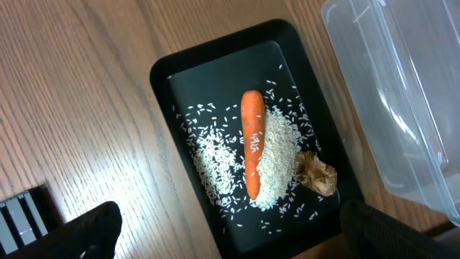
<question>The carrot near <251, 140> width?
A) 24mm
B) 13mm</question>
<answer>A</answer>
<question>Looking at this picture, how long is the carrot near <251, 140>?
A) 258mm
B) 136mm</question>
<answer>B</answer>
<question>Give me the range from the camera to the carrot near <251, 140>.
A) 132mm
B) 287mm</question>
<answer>B</answer>
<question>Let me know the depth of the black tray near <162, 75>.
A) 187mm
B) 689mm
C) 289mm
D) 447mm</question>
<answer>C</answer>
